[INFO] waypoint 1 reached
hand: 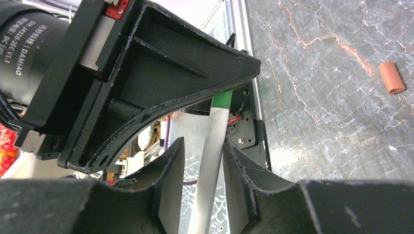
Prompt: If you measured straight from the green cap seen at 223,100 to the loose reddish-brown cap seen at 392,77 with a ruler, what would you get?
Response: approx. 18.2 cm

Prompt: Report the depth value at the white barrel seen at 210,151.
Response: approx. 12.9 cm

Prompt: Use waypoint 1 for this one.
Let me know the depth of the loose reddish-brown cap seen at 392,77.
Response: approx. 20.2 cm

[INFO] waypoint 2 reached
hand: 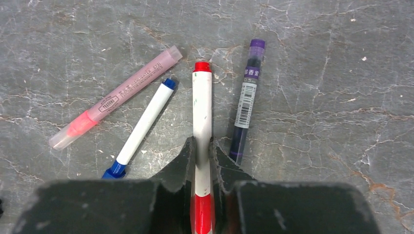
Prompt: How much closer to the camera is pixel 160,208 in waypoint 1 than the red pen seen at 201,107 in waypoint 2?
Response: 7.2 cm

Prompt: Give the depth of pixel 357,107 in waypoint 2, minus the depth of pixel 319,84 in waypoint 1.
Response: -13.9 cm

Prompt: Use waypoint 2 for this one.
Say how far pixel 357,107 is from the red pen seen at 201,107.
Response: approx. 10.4 cm

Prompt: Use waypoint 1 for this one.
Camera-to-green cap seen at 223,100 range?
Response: approx. 13.9 cm

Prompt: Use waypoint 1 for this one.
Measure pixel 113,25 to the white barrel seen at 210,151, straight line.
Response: approx. 8.7 cm

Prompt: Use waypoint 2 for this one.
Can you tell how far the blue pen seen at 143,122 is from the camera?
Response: approx. 15.0 cm

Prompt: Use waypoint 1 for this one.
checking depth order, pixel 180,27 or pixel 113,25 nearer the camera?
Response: pixel 113,25

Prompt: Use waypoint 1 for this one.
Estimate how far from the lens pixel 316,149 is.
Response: approx. 27.1 cm

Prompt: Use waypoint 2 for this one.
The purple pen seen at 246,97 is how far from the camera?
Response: approx. 14.2 cm

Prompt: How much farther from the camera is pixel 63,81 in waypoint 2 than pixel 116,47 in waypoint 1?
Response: 5.6 cm

